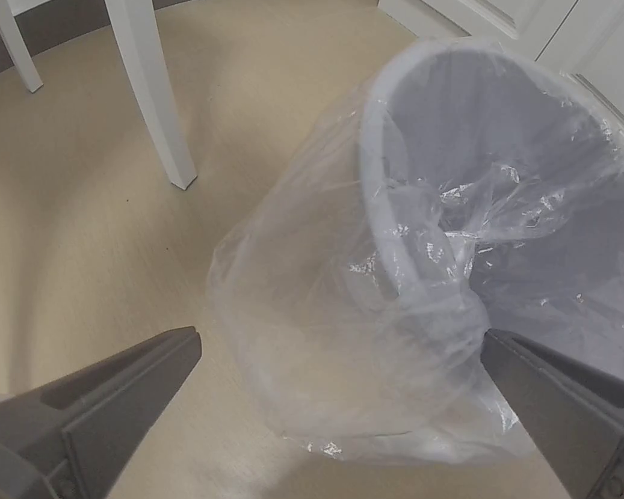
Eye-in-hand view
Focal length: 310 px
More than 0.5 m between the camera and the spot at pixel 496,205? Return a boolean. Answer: false
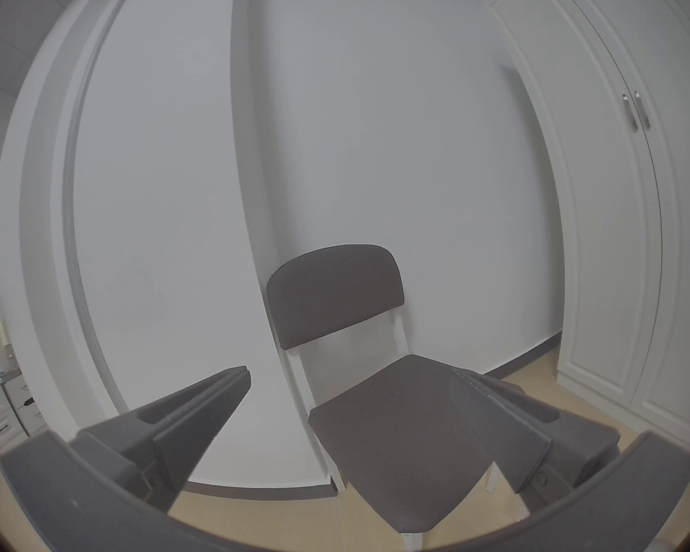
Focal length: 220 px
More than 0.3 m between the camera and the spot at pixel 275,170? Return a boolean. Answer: true
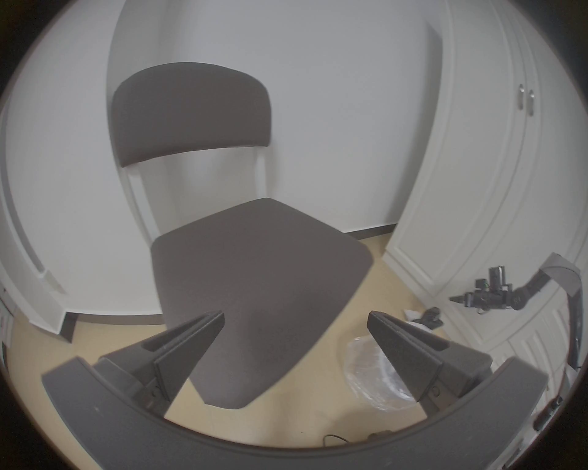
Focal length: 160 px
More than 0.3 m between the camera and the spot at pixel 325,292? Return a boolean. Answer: false
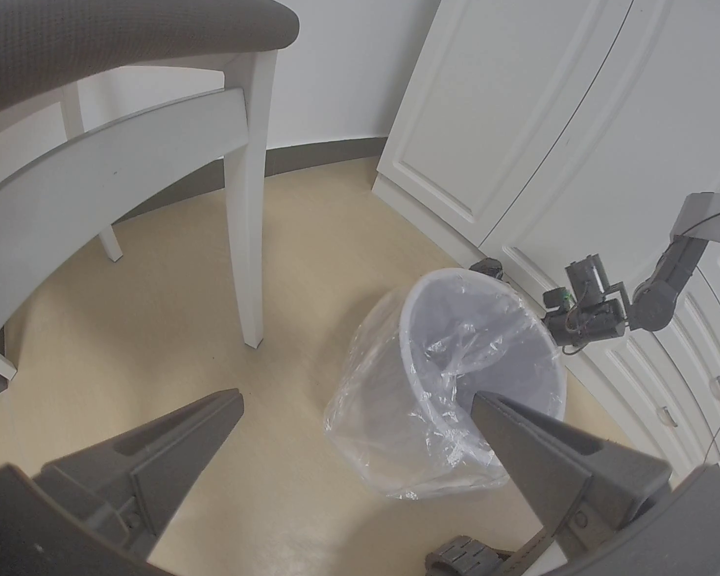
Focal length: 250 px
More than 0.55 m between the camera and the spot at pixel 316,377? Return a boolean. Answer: false
